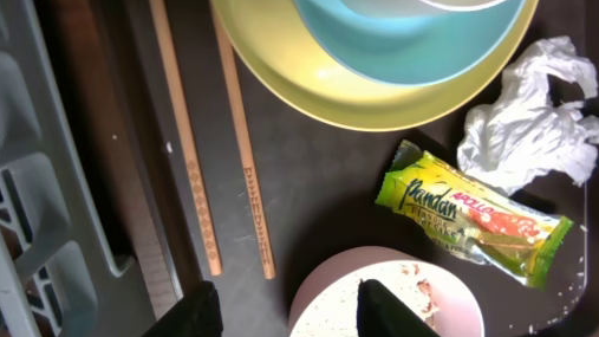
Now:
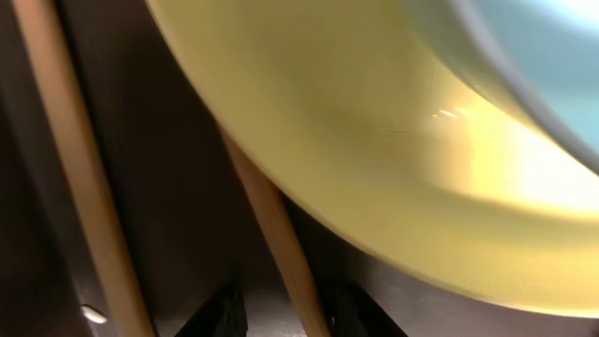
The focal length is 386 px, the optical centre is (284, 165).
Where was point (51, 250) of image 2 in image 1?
[152, 116]
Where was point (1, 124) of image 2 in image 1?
[134, 59]
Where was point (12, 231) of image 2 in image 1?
[135, 107]
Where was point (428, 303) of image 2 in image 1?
[314, 143]
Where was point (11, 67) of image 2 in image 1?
[141, 34]
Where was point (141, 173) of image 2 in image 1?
[195, 82]
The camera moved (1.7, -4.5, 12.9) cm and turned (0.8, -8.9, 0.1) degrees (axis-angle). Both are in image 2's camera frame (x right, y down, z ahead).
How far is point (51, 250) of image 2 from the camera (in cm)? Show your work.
In image 1: (152, 116)
Lens distortion: small
With the camera's turn undone = (152, 116) rotated by (-0.8, 8.9, -0.1) degrees = (216, 123)
Parallax in x = 216 − 51 = 165 px
Pixels from centre = 216 − 284 = -68 px
Depth = (focal length × move right − pixels from centre × move ahead) ÷ parallax = (386 × 1.7 − (-68) × 12.9) ÷ 165 = (656.2 − (-877.2)) ÷ 165 = 1533.4 ÷ 165 = 9.3 cm
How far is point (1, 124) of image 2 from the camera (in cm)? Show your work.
In image 1: (134, 59)
Lens distortion: small
With the camera's turn undone = (134, 59) rotated by (-0.8, 8.9, -0.1) degrees = (200, 70)
Parallax in x = 200 − 1 = 199 px
Pixels from centre = 200 − 284 = -84 px
Depth = (focal length × move right − pixels from centre × move ahead) ÷ parallax = (386 × 1.7 − (-84) × 12.9) ÷ 199 = (656.2 − (-1083.6)) ÷ 199 = 1739.8 ÷ 199 = 8.7 cm
